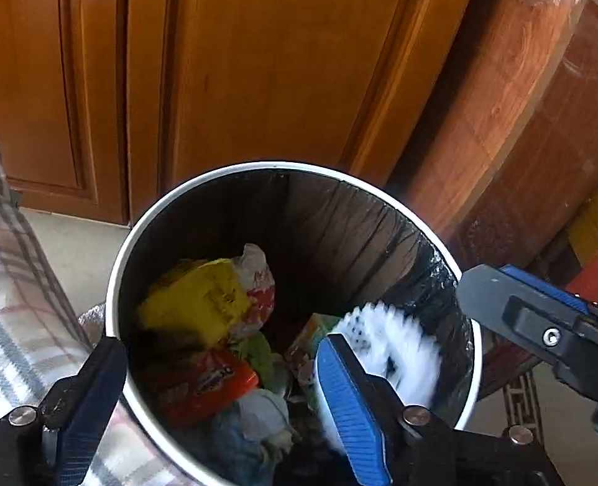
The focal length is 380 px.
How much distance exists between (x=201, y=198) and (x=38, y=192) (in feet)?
2.093

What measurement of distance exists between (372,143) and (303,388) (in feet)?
1.439

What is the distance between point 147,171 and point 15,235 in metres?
0.456

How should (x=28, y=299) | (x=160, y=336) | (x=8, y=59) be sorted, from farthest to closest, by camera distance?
1. (x=8, y=59)
2. (x=160, y=336)
3. (x=28, y=299)

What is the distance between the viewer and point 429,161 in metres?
0.663

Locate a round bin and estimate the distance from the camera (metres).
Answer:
(138, 233), 0.183 metres

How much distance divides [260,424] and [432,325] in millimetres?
123

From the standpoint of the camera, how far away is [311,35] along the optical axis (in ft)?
1.531

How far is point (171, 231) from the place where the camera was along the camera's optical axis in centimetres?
21.2

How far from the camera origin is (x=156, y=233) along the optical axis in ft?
0.647

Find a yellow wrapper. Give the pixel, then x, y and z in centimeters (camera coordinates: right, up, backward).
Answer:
(200, 296), at (-5.6, -3.1, -21.5)

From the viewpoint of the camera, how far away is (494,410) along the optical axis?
77.2cm

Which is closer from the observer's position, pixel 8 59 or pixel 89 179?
pixel 8 59

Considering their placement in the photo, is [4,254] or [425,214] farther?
[425,214]

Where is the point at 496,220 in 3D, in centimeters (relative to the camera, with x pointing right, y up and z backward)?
(30.9, 3.3, -53.6)

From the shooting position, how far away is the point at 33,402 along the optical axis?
12.2 centimetres

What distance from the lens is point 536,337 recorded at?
0.343 feet

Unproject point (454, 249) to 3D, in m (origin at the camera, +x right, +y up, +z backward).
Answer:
(0.253, -0.010, -0.585)

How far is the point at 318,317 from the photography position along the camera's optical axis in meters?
0.287

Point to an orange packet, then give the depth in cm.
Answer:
(206, 383), 19.2 cm
